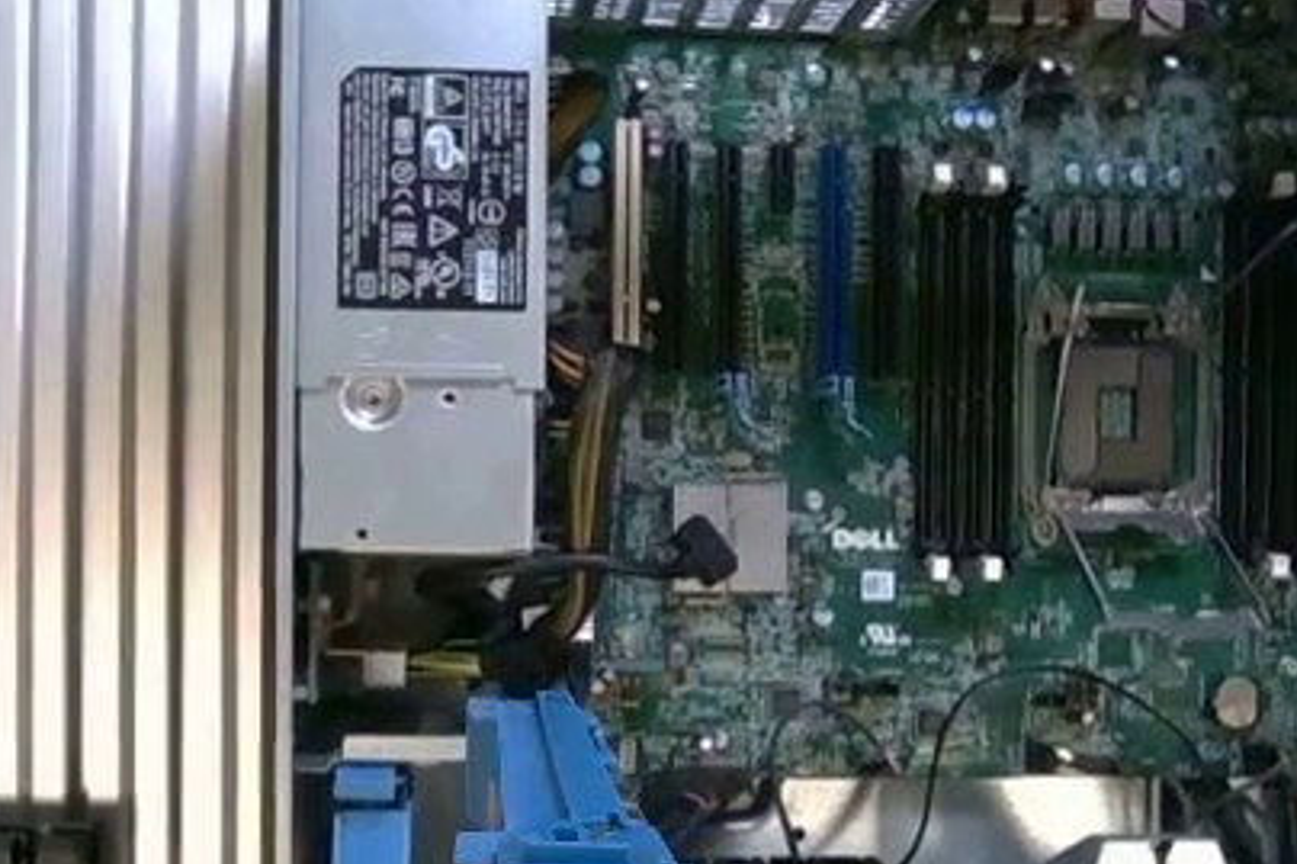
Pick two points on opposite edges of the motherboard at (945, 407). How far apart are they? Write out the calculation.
True size ≈ 26.3 cm
Edges: (937, 34), (953, 702)
Size in pixels = √((953 - 937)² + (702 - 34)²) = 668 px
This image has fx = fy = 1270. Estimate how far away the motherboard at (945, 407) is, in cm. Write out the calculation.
Distance from the camera = focal length × true size / size in pixels = 1270 × 26.3 / 668 = 50.0 cm
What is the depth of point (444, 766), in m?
0.36
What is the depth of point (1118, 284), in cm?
49.7
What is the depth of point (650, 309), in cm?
47.9
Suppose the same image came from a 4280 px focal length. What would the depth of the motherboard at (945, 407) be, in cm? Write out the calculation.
Distance from the camera = focal length × true size / size in pixels = 4280 × 26.3 / 668 = 168.5 cm
